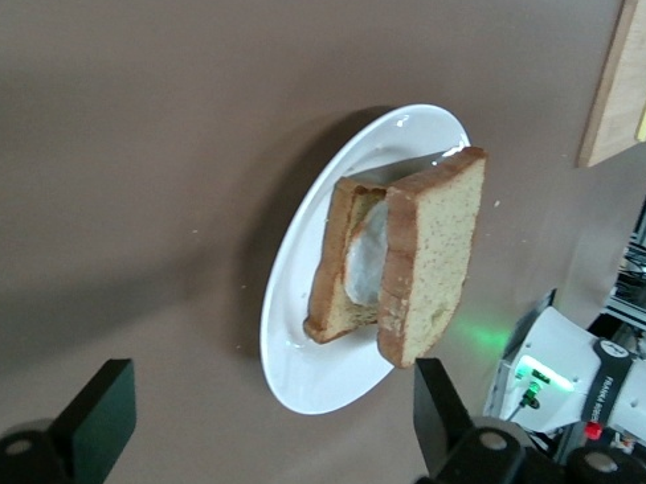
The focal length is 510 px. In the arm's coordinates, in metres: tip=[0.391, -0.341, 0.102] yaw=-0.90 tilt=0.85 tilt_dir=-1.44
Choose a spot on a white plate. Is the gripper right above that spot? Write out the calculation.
White plate: at (317, 378)
Spot straight below the gripper: (125, 245)
Gap right in the picture ≈ 0.098 m
Gap up in the picture ≈ -0.148 m
Picture right, in the arm's axes = (cos(yaw), sin(yaw)) = (cos(-0.90), sin(-0.90)) = (0.622, -0.783)
Picture up, in the arm's axes = (-sin(yaw), cos(yaw)) = (0.783, 0.622)
Move = gap right * picture right + gap up * picture up = 0.098 * (0.622, -0.783) + (-0.148) * (0.783, 0.622) = (-0.055, -0.169) m
Target = tip + move = (0.391, -0.341) + (-0.055, -0.169) = (0.336, -0.510) m
Length of the move = sqrt((-0.055)^2 + (-0.169)^2) = 0.178 m
Lined up (within 0.02 m)? 0.178 >= 0.02, so no
